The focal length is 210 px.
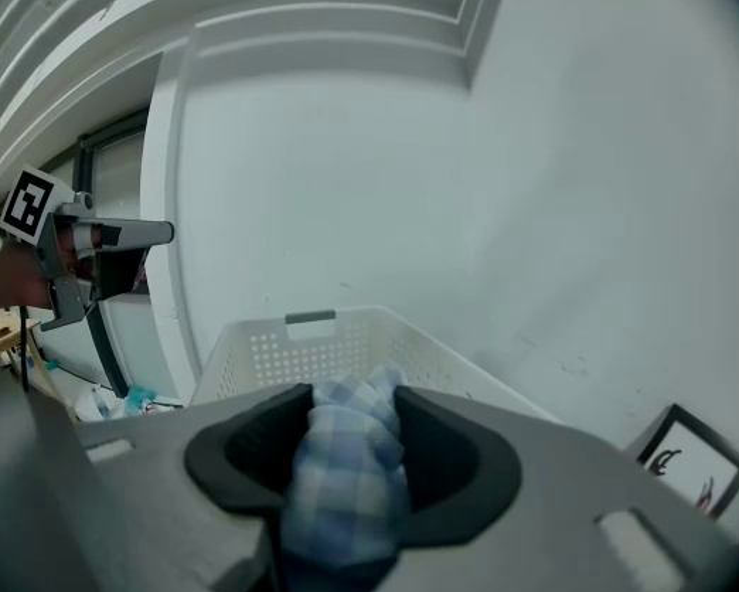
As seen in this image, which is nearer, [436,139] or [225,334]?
[225,334]

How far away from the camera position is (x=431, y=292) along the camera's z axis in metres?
0.68

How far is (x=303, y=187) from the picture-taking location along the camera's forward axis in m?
0.54

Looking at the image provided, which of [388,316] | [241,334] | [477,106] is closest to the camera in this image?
[241,334]

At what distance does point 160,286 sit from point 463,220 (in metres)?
1.00

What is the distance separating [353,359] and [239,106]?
2.501ft

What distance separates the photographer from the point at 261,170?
1.650ft

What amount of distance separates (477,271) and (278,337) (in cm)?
57.8

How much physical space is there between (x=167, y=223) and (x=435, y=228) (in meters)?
0.64

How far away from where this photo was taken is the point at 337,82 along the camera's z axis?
17.98 inches

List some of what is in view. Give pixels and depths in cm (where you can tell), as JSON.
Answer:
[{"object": "cloth", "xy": [347, 465]}, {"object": "basket", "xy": [310, 344], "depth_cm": 34.6}]

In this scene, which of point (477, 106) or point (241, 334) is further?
point (477, 106)

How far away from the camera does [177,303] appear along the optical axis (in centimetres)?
54.3

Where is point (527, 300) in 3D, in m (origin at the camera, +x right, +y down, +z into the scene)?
(0.361, 0.016, 0.436)

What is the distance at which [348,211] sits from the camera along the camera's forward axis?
575mm

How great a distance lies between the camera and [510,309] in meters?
0.49

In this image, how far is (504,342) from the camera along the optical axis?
1.654ft

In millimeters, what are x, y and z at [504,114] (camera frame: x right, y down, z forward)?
(367, -465, 401)
